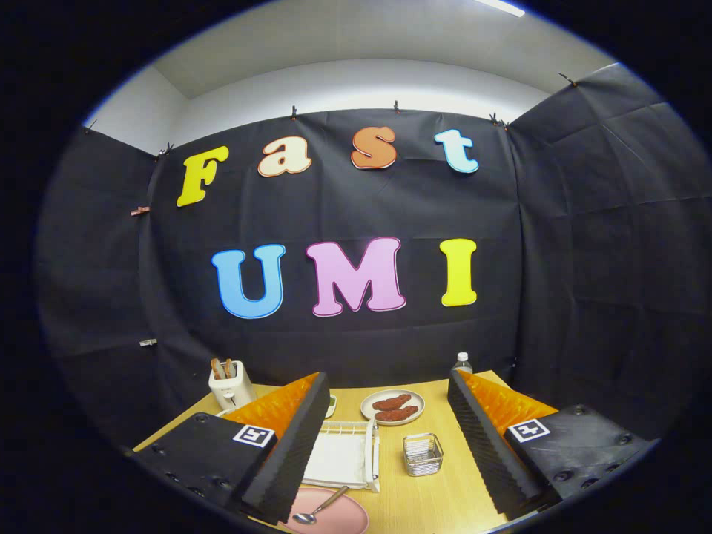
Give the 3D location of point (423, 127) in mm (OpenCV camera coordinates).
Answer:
(291, -763, 940)

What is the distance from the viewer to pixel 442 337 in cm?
88.6

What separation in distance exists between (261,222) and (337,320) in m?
0.531

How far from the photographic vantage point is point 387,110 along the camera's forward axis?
944 millimetres

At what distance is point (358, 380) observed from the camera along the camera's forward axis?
87.7 centimetres

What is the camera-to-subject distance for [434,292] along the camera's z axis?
2.955 feet

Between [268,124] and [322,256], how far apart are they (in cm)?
82.1

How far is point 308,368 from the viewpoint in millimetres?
882

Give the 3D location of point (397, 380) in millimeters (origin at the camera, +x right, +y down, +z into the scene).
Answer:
(157, 525, 874)

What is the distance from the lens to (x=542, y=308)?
2.601 ft

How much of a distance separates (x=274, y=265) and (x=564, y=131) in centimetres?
137.9

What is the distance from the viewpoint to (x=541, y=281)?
0.812 meters

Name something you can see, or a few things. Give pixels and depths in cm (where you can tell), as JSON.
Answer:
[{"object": "bottle", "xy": [462, 363], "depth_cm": 57.5}, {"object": "pink plate", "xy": [343, 513]}, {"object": "wire basket", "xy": [422, 454]}, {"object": "white toaster", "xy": [231, 384], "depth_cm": 58.6}, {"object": "white dish rack", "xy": [343, 456], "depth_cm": 41.2}]

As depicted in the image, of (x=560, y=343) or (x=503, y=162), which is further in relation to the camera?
(x=503, y=162)

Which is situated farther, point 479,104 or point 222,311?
point 479,104

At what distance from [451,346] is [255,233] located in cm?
94.6

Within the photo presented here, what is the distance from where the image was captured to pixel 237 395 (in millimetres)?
578
